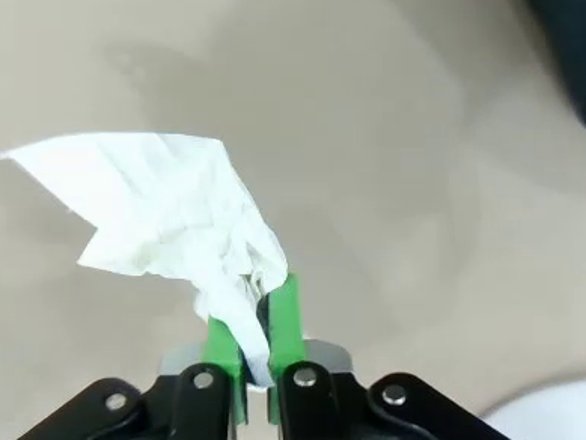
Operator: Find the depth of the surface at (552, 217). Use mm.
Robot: 215 millimetres
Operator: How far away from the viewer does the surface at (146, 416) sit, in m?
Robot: 0.100 metres
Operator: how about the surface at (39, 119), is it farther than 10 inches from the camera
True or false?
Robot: False
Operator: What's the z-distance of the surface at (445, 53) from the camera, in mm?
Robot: 182 millimetres
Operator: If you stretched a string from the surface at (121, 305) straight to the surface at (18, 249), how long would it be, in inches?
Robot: 2.0 inches
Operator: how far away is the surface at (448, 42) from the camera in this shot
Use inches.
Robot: 7.1 inches
